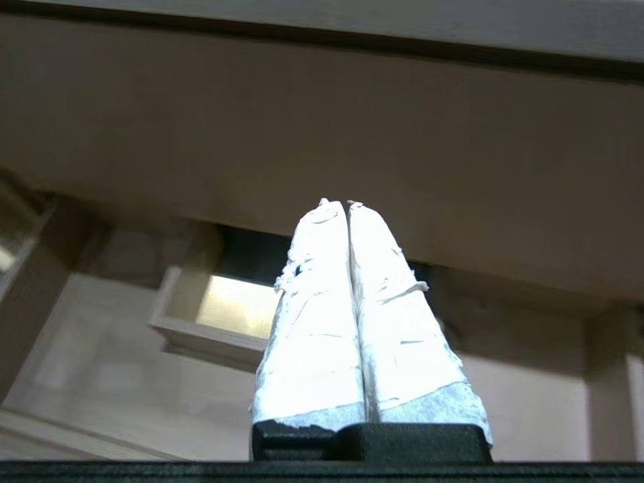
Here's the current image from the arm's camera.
1. Give the depth of the drawer located at [98, 349] relative to the camera. Measure in centimeters. Roughly is fine. Say it as you would aloud.
seventy centimetres
2. Looking at this photo, would you say pixel [160, 449] is nearer to the camera than pixel [144, 174]? Answer yes or no.
no
3. Does pixel [574, 390] appear closer to the camera than pixel [301, 116] in this picture? Answer yes or no.
no
4. distance from the drawer located at [98, 349] to pixel [144, 174]? Measure in centimeters. Roughly is fine. Say it as you would aloud.
thirty-five centimetres
5. Tell me the distance between pixel [50, 258] and pixel [574, 390]. Measure in centimeters. Roughly is fine. Say it as you would aloud.
eighty-five centimetres
6. Distance, pixel [160, 449] to pixel [455, 176]? Measure in centimeters. Roughly is fine. Say it as you would aloud.
fifty-six centimetres
